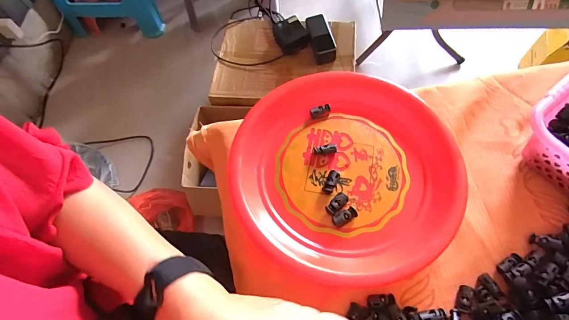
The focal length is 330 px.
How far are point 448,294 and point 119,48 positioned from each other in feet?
4.117

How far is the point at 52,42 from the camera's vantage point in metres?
1.043

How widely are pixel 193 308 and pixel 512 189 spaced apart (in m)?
0.377

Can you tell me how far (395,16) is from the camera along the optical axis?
670 mm

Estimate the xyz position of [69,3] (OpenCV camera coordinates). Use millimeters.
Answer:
(-722, -525, 1099)

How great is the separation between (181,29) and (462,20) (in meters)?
0.951

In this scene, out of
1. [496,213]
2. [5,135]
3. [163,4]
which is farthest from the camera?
[163,4]

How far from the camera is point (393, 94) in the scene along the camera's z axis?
1.328 ft

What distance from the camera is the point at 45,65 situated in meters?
1.093

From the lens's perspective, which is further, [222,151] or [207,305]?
[222,151]

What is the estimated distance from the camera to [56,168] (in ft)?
0.884

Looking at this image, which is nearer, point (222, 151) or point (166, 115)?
point (222, 151)

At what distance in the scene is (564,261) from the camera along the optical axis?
0.331 m

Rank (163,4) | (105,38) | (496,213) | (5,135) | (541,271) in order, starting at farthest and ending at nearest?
(163,4), (105,38), (496,213), (541,271), (5,135)

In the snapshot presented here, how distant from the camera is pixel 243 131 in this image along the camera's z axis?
0.386m

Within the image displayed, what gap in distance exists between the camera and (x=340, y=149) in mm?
402

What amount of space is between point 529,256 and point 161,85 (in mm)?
1177

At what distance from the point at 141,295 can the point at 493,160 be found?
41.4 cm

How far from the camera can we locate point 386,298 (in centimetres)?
33.7

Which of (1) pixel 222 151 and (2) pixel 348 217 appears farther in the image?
(1) pixel 222 151

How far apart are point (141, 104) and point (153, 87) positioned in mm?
81

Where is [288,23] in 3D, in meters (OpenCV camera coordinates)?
(0.012, -0.371, 0.888)

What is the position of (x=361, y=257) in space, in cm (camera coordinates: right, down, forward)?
(8.1, 10.2, 34.3)
